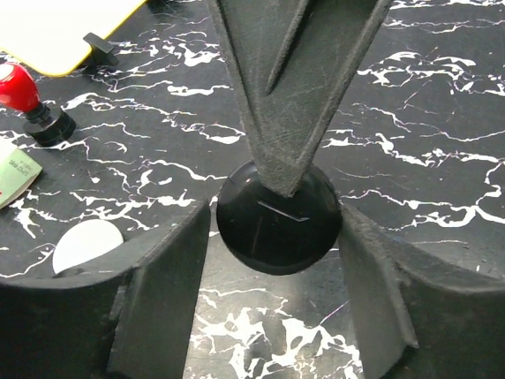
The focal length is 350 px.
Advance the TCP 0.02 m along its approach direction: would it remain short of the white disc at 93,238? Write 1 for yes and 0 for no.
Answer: 1
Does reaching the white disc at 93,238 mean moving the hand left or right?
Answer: Left.
